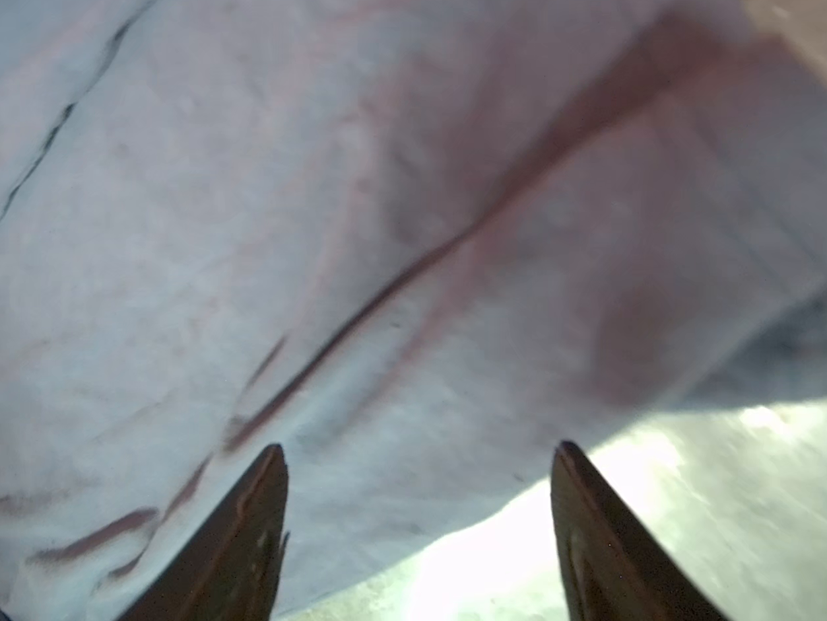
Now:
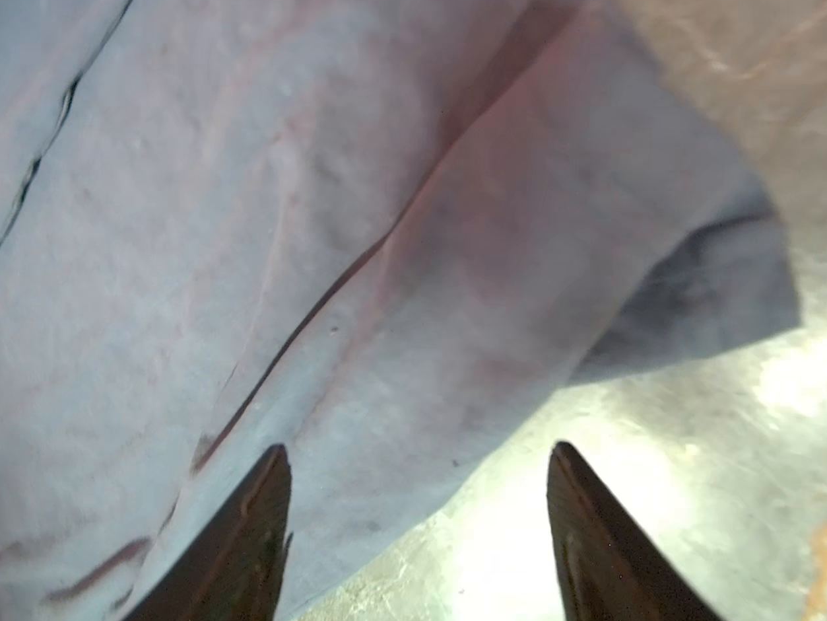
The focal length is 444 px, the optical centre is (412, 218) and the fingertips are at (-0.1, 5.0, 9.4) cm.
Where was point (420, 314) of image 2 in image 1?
[500, 323]
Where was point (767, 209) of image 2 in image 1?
out of view
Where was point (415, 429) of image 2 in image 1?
[476, 438]
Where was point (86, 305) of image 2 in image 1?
[109, 264]
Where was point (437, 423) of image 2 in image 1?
[503, 436]
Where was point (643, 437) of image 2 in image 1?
[715, 473]
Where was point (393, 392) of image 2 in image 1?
[456, 398]
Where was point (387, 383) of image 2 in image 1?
[452, 388]
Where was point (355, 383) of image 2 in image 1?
[417, 384]
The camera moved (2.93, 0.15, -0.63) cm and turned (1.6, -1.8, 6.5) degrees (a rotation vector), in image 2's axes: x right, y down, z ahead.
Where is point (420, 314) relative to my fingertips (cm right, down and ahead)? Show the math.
Same point in image 1: (500, 323)
Lens distortion: small
With the camera's turn undone = (500, 323) rotated by (-1.6, 1.8, -6.5) degrees = (527, 325)
Shift in x = 527 − 420 = 107 px
Pixels from centre = 527 − 412 = 115 px
Depth = (focal length × move right − pixels from centre × move ahead) / shift = (444 × 2.93 − 115 × (-0.63)) / 107 = (1300.92 − (-72.45)) / 107 = 1373.37 / 107 = 12.8 cm
Right of the camera ≈ 0.2 cm
Down from the camera ≈ 2.6 cm
Offset = (right, down, depth) − fingertips = (0.2, 2.6, 12.8) − (-0.1, 5.0, 9.4) = (0.3, -2.4, 3.4) cm
Between the fingers? no
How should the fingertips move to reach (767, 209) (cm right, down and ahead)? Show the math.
Same point in image 1: out of view, so can't triangulate
Estimated depth ≈ 9.7 cm
Right of the camera = (x − centre x) × depth / focal length = (767 − 412) × 9.7 / 444 = 7.8 cm
Down from the camera = (y − centre y) × depth / focal length = (209 − 218) × 9.7 / 444 = -0.2 cm
Offset = (right, down, depth) − fingertips = (7.8, -0.2, 9.7) − (-0.1, 5.0, 9.4) = (7.9, -5.2, 0.3) cm
Between the fingers? no
